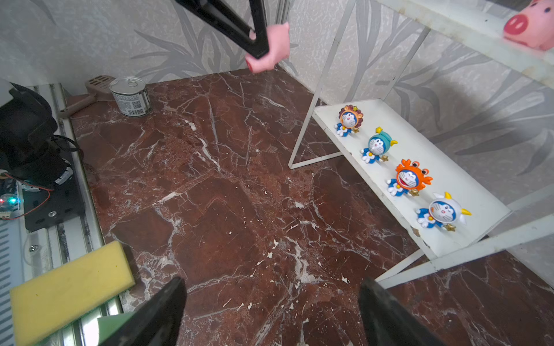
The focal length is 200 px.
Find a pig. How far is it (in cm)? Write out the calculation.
Location: (278, 31)
Edges: (253, 72), (289, 27)
Apparent size = sqrt((289 - 253)^2 + (72 - 27)^2) = 58 px
Real size: about 5.4 cm
Distance = focal length * real size / apparent size = 200 * 5.4 / 58 = 18.6 cm
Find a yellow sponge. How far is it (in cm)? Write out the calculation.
Location: (54, 298)
Edges: (56, 268), (79, 317)
Apparent size = sqrt((79 - 56)^2 + (317 - 268)^2) = 54 px
Real size: about 7.1 cm
Distance = focal length * real size / apparent size = 200 * 7.1 / 54 = 26.3 cm
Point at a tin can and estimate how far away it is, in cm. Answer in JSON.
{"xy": [127, 88], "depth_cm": 47.0}
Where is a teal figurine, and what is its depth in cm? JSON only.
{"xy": [379, 143], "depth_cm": 27.9}
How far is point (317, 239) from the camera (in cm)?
39.3
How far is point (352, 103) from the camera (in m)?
0.411
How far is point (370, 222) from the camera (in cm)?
44.2
